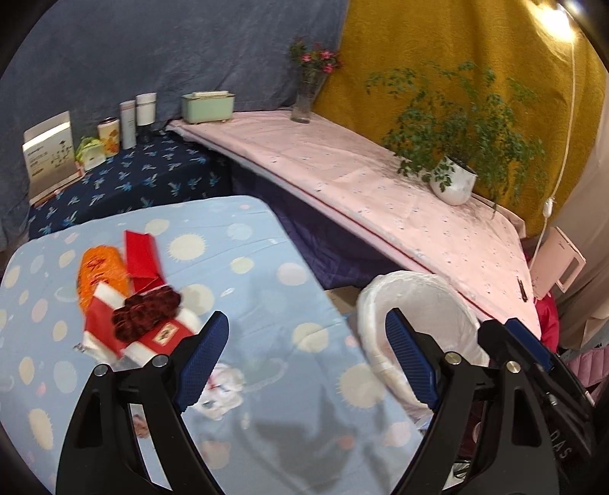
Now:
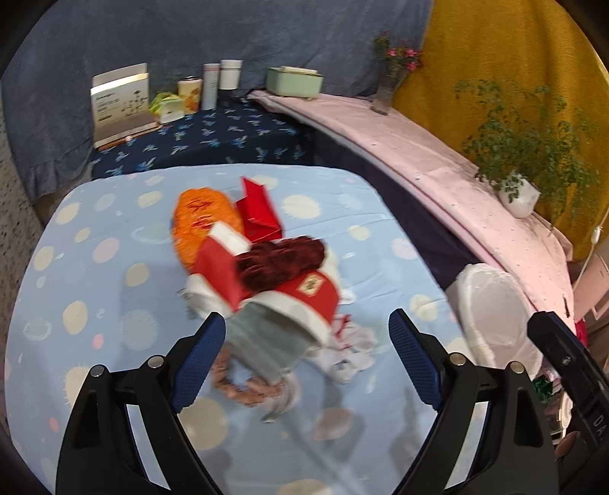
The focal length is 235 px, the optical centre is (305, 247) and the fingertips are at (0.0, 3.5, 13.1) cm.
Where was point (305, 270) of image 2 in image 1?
[161, 320]
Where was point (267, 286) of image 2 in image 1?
[131, 338]
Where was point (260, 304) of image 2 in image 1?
[132, 353]
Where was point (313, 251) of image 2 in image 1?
[162, 304]
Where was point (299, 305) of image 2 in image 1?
[151, 355]
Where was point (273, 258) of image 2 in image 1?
[131, 313]
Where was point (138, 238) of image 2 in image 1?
[59, 298]
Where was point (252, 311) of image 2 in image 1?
[127, 360]
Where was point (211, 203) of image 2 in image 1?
[104, 260]
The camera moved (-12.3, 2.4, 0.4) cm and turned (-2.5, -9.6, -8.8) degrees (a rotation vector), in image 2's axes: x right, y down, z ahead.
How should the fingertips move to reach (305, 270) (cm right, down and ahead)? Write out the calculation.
Same point in image 1: (161, 320)
Lens distortion: too large to triangulate
Estimated depth ≈ 22.3 cm
Right of the camera = (x − centre x) × depth / focal length = (305 − 305) × 22.3 / 235 = 0.0 cm
Down from the camera = (y − centre y) × depth / focal length = (270 − 247) × 22.3 / 235 = 2.2 cm
From the fingertips = (right, down, depth) − fingertips = (0.0, 2.2, 22.3) − (0.0, 3.5, 13.1) = (0.0, -1.3, 9.2) cm
Between the fingers? no
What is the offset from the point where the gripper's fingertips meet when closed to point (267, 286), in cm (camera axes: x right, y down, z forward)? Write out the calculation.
Same point in image 1: (131, 338)
Lens distortion: too large to triangulate
Estimated depth ≈ 20.5 cm
Right of the camera = (x − centre x) × depth / focal length = (267 − 305) × 20.5 / 235 = -3.3 cm
Down from the camera = (y − centre y) × depth / focal length = (286 − 247) × 20.5 / 235 = 3.4 cm
From the fingertips = (right, down, depth) − fingertips = (-3.3, 3.4, 20.5) − (0.0, 3.5, 13.1) = (-3.3, -0.1, 7.4) cm
Between the fingers? no
